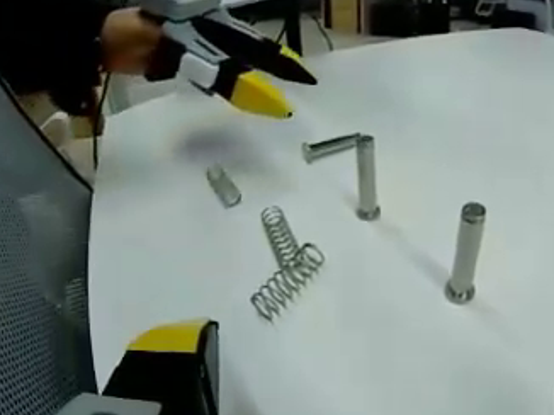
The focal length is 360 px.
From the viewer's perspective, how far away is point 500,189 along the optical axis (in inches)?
9.42

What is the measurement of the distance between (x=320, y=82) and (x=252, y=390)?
0.47 m

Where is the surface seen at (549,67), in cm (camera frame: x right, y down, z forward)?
(50.0, -26.4, 49.4)

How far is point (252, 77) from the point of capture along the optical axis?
0.918ft

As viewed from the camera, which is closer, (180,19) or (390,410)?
(390,410)

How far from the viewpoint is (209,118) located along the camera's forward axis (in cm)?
46.9

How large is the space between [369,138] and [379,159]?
9.9cm

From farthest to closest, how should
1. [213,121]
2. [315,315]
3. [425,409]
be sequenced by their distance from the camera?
1. [213,121]
2. [315,315]
3. [425,409]

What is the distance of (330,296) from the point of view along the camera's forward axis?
197 mm

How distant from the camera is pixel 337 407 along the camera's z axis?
0.14 meters

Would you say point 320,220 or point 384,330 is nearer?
point 384,330

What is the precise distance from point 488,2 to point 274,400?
5.21 m

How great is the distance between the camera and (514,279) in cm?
17.1

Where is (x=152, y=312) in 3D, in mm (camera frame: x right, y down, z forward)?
(-81, 65, 212)

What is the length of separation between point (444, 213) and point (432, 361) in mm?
120

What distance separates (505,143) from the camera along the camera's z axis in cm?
29.3

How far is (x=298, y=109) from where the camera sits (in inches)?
17.48

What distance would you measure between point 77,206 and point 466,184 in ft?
1.20

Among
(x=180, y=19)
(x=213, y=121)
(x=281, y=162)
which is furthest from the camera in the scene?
(x=213, y=121)

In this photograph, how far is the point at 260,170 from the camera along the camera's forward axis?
1.080 feet

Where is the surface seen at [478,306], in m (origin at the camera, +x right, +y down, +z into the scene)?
(0.103, 0.056, 0.165)

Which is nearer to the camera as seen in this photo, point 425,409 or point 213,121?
point 425,409

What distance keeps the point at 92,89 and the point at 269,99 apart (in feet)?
0.61
